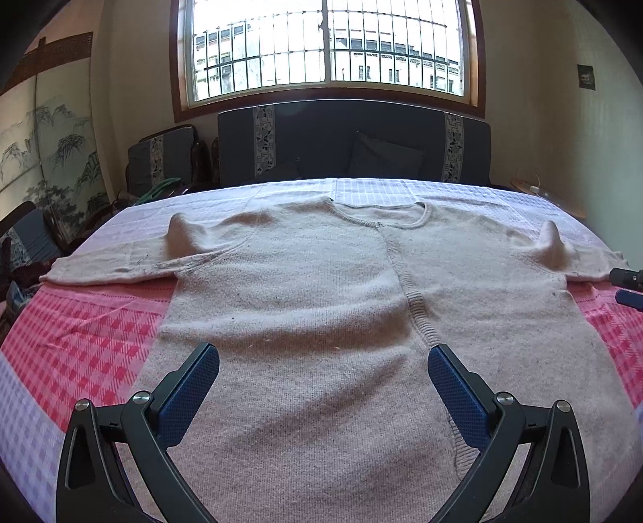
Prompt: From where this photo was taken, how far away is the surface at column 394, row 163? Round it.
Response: 105 cm

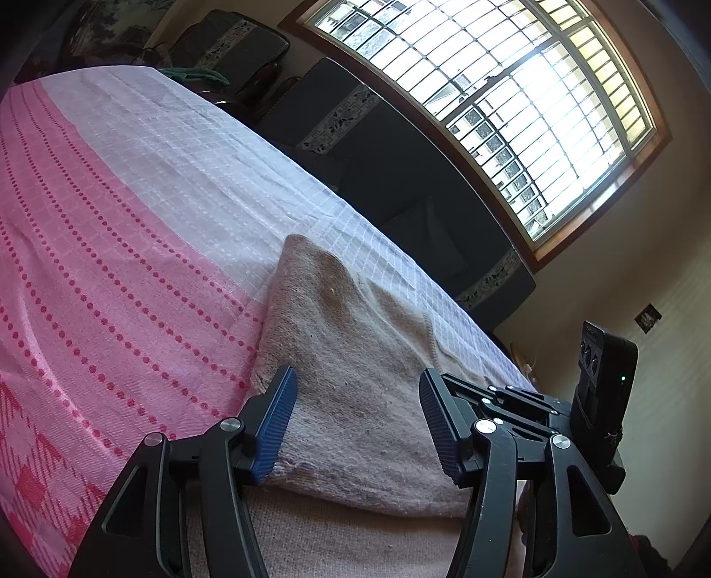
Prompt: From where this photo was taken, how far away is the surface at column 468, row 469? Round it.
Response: 6 cm

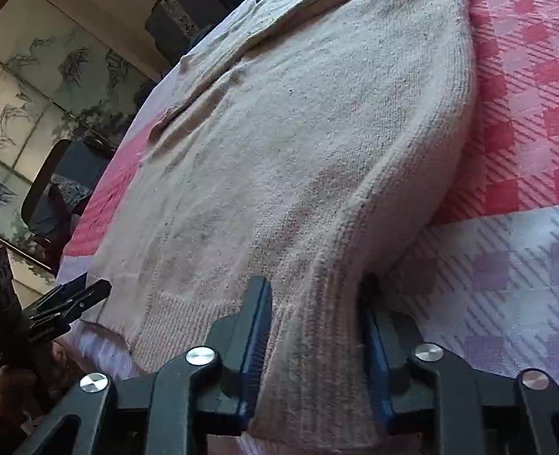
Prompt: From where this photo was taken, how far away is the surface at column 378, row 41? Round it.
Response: 18 cm

